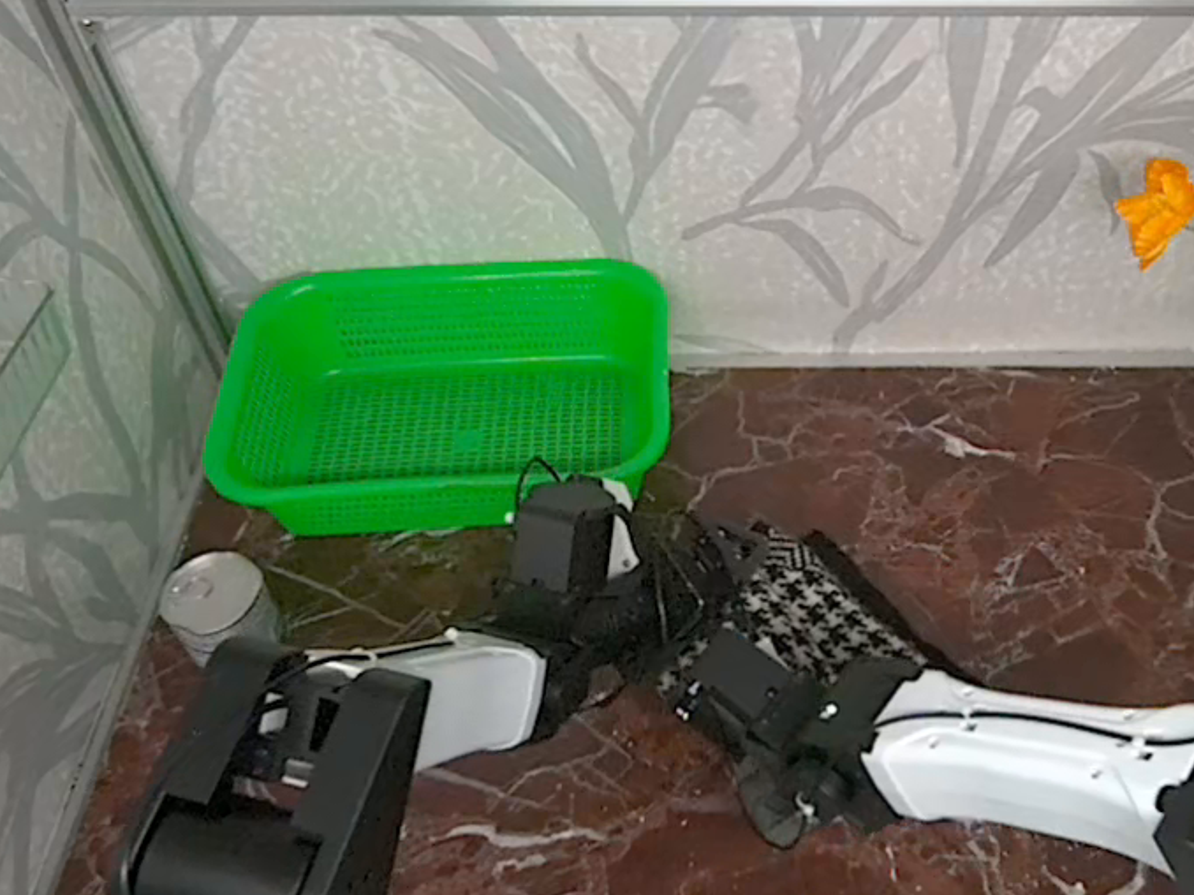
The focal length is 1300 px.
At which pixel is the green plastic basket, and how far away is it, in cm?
(344, 397), 120.7 cm
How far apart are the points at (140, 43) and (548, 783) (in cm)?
65.8
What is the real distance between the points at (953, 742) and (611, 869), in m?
0.389
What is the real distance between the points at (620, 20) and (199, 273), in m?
0.460
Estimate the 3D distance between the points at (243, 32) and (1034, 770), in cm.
83.1
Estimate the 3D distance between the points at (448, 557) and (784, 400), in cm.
33.7
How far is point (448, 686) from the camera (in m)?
0.634
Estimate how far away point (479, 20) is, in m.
1.005
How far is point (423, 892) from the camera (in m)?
0.910
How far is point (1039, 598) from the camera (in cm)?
107.0
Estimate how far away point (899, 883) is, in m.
0.914
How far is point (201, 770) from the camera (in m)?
0.527
